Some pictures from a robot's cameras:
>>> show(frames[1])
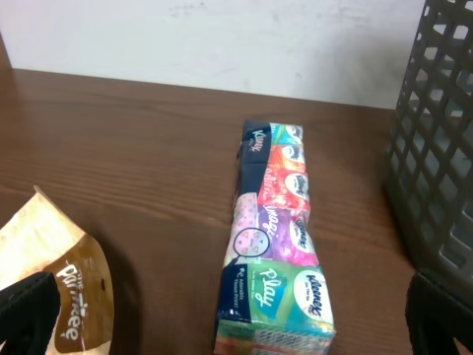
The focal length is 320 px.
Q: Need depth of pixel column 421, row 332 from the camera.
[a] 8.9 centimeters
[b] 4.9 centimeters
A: a
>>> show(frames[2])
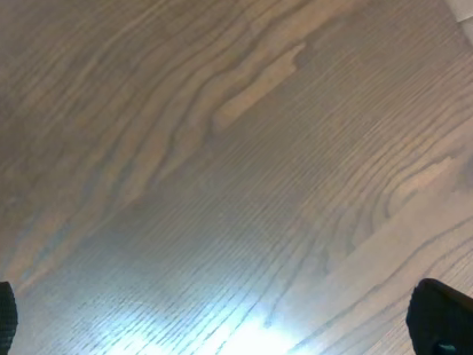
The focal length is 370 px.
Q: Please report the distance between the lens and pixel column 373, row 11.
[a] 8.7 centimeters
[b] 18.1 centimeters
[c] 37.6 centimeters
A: c
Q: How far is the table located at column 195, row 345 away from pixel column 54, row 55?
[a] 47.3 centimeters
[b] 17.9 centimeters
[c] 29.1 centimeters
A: c
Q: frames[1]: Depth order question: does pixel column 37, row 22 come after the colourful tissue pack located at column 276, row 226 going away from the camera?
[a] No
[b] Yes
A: b
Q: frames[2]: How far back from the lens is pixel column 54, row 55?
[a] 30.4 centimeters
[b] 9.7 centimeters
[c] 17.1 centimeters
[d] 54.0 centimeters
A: a
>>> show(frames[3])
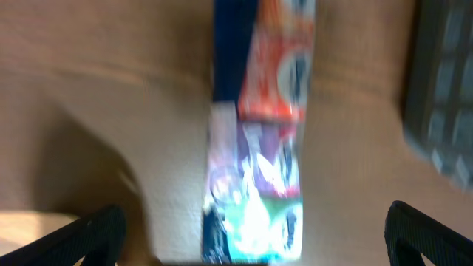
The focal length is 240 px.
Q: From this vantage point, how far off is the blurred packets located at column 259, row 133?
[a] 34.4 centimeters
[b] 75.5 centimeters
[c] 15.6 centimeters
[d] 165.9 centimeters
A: c
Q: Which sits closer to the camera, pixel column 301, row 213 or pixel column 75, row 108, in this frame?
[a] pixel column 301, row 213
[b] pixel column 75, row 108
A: a
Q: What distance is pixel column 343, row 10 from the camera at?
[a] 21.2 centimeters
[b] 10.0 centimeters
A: a
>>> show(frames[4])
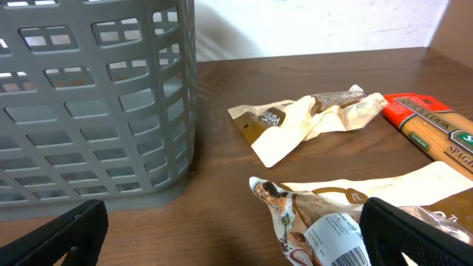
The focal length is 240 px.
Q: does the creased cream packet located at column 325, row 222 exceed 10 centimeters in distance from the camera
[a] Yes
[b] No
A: a
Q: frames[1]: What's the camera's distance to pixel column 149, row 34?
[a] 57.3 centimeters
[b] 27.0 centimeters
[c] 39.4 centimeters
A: a
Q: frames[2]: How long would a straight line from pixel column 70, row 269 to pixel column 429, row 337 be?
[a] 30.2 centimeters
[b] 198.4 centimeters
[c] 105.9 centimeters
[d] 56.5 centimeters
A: a
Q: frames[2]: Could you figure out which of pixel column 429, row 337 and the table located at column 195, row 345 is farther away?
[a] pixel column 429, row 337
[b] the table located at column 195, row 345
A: b
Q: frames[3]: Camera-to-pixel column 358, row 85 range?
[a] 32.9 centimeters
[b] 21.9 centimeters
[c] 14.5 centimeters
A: b
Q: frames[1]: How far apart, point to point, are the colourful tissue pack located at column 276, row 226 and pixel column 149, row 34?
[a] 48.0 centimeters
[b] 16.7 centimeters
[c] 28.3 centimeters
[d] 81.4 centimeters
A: a
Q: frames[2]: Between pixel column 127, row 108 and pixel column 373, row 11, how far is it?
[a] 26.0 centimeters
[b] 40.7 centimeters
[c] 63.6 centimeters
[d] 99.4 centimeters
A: a
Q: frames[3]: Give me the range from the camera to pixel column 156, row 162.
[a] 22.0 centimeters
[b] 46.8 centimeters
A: a
